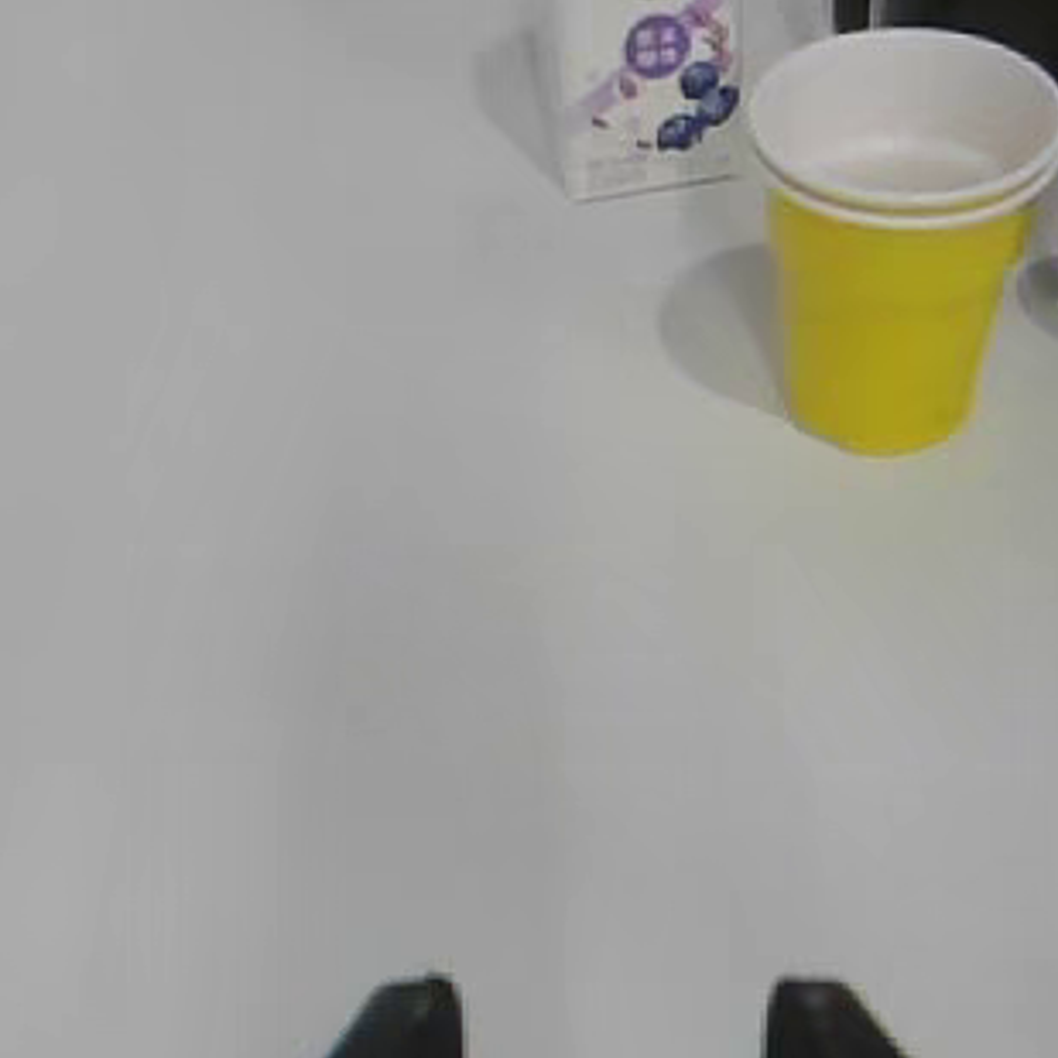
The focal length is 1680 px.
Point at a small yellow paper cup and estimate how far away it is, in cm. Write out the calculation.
Position in the image: (905, 244)
Opposite edges: (909, 29), (909, 453)
Span in the image = 453 - 29 = 424 px
True span: about 10.2 cm
Depth = focal length * true span / span in the image = 1680 * 10.2 / 424 = 40.4 cm
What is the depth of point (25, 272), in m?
0.506
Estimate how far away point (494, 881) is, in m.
0.347
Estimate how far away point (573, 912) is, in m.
0.340
